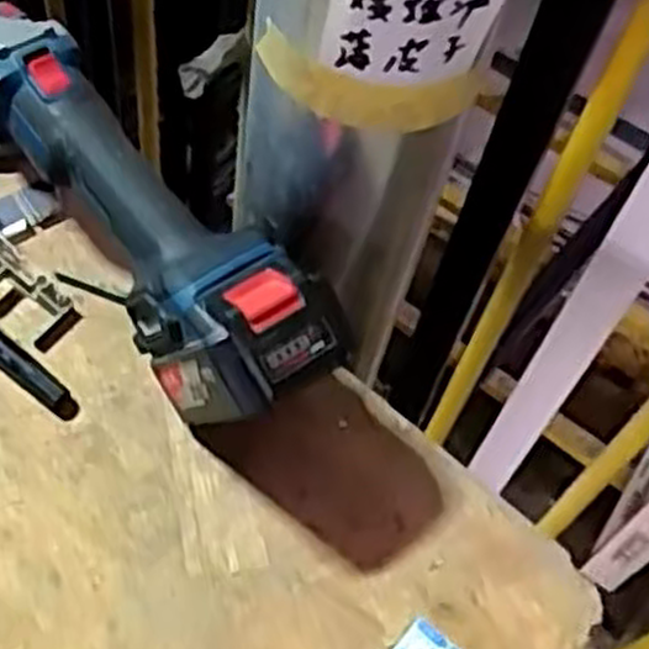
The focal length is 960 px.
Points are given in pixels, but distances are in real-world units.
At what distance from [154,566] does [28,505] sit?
77mm

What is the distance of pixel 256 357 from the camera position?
1.506ft

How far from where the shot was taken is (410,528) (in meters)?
0.55

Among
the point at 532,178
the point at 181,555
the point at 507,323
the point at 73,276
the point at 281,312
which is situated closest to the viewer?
the point at 281,312

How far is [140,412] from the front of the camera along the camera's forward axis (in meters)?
0.56

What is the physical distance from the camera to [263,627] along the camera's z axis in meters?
0.51

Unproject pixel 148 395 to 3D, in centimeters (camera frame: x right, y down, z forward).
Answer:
(-10.4, 4.2, 56.6)

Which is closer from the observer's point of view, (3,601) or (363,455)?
(3,601)

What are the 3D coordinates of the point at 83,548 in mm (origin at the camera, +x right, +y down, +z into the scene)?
(-130, 120, 518)

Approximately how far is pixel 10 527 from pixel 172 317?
0.502ft

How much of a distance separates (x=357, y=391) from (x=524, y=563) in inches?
4.91

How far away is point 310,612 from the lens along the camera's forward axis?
519 mm

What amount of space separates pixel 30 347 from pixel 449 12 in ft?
1.06

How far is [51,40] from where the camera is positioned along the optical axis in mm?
569

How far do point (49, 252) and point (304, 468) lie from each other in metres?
0.21

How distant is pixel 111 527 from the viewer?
1.719 ft

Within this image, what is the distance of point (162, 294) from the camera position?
1.590 ft

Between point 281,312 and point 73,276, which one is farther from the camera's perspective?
point 73,276

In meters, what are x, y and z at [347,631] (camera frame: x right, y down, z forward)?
(0.008, 0.153, 0.516)

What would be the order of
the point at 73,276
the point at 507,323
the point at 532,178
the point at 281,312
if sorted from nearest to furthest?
the point at 281,312 < the point at 73,276 < the point at 532,178 < the point at 507,323

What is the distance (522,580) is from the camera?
0.54m

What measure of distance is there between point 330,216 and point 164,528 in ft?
0.63
